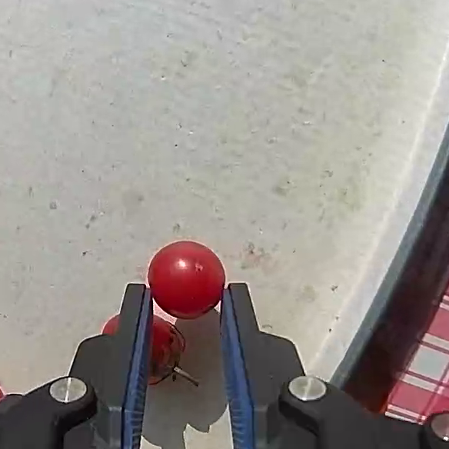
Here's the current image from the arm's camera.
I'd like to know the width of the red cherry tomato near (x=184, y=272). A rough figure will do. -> 2 cm
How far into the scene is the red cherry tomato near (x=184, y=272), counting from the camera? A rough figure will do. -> 12 cm
